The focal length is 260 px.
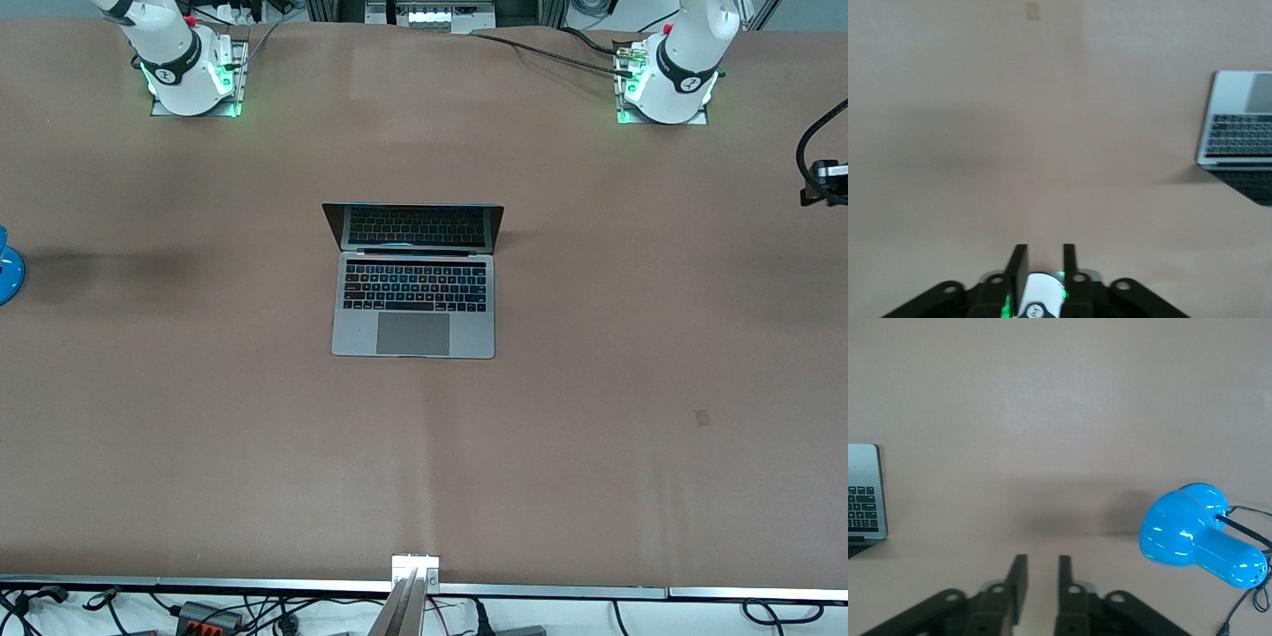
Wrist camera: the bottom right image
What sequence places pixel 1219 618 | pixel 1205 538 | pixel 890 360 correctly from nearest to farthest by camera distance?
pixel 1205 538, pixel 890 360, pixel 1219 618

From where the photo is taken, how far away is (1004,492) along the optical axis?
0.561m

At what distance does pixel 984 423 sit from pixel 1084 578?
415mm

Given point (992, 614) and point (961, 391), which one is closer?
point (992, 614)

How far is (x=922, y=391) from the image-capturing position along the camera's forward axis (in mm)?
523

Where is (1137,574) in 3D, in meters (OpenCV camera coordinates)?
(0.178, 0.226, 0.597)

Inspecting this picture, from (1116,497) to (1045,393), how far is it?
269 millimetres

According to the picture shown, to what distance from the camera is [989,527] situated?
57.4 centimetres

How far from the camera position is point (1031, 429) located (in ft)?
1.767

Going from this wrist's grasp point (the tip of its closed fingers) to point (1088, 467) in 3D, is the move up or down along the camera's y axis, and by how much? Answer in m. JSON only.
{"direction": "up", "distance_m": 0.083}

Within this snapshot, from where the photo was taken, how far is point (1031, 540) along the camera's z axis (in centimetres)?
58.0

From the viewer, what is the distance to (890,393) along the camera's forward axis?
1.717 ft

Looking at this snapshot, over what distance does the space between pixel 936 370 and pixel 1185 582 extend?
0.722 m

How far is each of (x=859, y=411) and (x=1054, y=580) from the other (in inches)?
21.98

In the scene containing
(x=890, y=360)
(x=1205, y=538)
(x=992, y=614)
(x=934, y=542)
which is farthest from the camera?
(x=934, y=542)

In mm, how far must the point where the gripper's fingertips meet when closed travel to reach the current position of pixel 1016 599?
37

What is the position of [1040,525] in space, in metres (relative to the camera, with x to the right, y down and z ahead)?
(-0.047, 0.105, 0.574)

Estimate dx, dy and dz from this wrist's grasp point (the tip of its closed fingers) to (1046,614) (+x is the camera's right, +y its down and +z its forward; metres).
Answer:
(-0.026, 0.269, 0.449)

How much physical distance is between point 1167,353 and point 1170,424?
0.142 m

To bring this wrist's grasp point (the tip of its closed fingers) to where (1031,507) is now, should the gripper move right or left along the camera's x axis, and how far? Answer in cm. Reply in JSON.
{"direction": "left", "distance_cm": 5.7}

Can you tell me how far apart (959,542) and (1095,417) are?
410mm

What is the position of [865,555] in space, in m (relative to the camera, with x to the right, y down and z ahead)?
(-0.450, 0.179, 0.583)

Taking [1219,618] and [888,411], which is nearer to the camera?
[888,411]

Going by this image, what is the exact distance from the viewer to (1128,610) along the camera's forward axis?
0.332ft

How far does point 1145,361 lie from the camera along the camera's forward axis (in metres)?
0.518

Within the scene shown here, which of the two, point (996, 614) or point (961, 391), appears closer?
point (996, 614)

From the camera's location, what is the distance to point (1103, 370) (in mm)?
520
